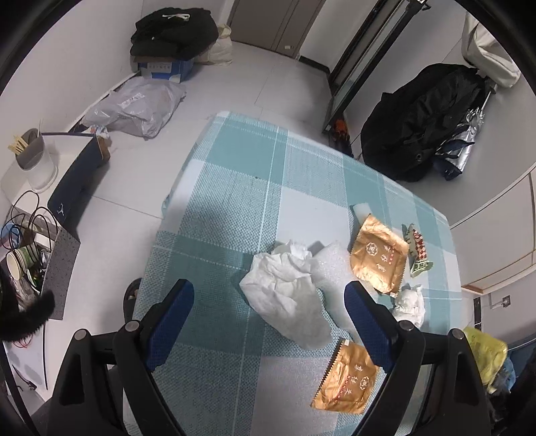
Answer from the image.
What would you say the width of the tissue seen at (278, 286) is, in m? 0.041 metres
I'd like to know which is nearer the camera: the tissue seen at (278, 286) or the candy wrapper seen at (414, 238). The tissue
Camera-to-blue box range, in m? 0.779 metres
